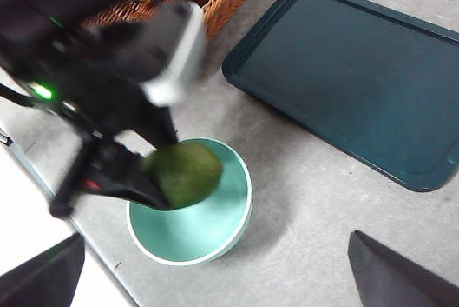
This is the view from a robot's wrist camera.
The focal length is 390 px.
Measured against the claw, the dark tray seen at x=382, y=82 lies right.
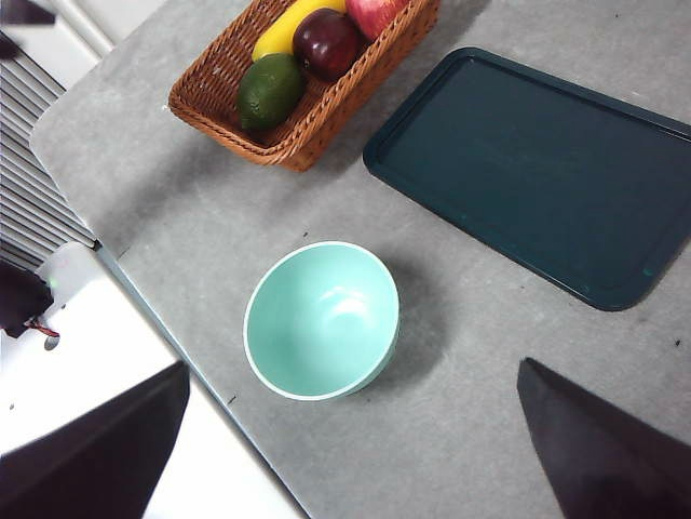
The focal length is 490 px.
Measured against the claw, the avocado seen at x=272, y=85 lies left.
